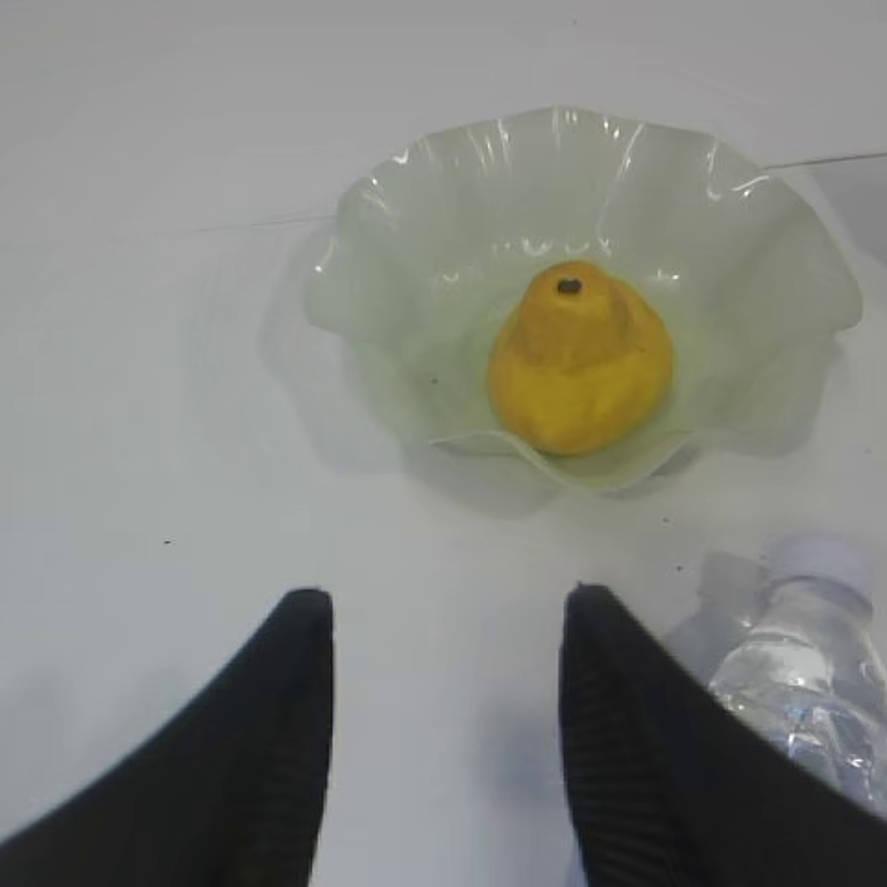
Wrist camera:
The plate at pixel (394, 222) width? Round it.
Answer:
21 centimetres
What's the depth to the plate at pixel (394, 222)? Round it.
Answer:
41 centimetres
